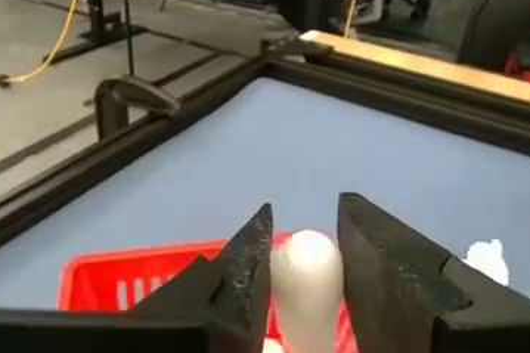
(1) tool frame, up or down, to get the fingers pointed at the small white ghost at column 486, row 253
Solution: It's down in the gripper's frame.
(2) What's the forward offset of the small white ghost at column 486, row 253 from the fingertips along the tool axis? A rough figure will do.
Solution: About 6in, forward only.
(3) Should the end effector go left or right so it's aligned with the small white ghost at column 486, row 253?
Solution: Right for the small white ghost at column 486, row 253.
